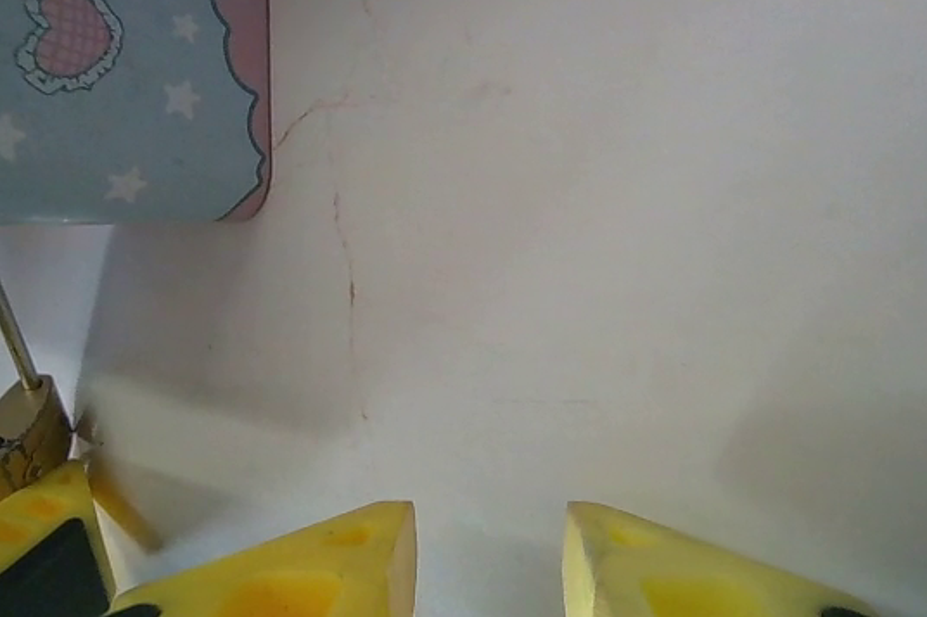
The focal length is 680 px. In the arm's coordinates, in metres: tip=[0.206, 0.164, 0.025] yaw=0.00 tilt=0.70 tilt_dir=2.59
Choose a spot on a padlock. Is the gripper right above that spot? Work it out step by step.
Padlock: pixel (23, 431)
Where the gripper would land: (541, 502)
Offset right in the picture ≈ -0.153 m
Offset up in the picture ≈ -0.014 m (measured in the arm's xy plane; from this camera angle, the point appears above the landing spot)
Picture right, in the arm's axes = (cos(yaw), sin(yaw)) = (cos(0.00), sin(0.00)) = (1.000, 0.000)
Picture up, in the arm's axes = (-sin(yaw), cos(yaw)) = (0.000, 1.000)
Move = offset right × picture right + offset up × picture up = -0.153 × (1.000, 0.000) + (-0.014) × (0.000, 1.000) = (-0.153, -0.014) m
New position = tip + move = (0.206, 0.164) + (-0.153, -0.014) = (0.053, 0.150) m
Length of the move = √((-0.153)² + (-0.014)²) = 0.154 m
Lined up (within 0.02 m)? 0.154 ≥ 0.02, so no
